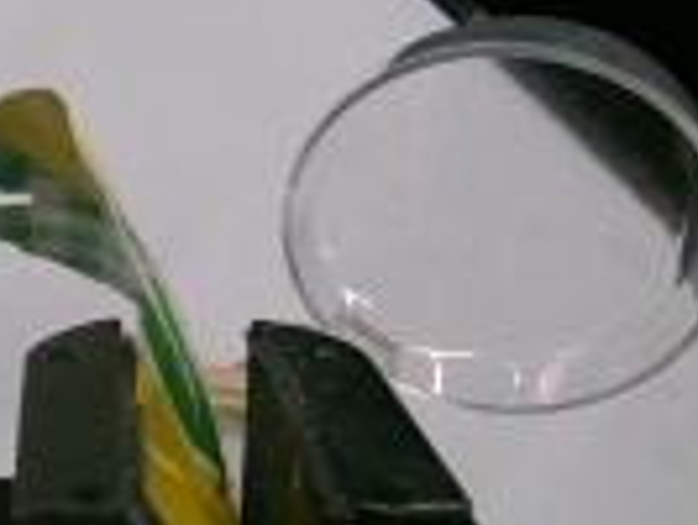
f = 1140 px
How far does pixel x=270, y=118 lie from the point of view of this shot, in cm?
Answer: 41.9 cm.
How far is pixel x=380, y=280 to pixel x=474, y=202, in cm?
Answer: 2.5 cm.
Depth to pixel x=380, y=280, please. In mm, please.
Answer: 239 mm.
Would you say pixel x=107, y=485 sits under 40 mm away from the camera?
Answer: No.
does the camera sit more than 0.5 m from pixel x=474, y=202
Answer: No.
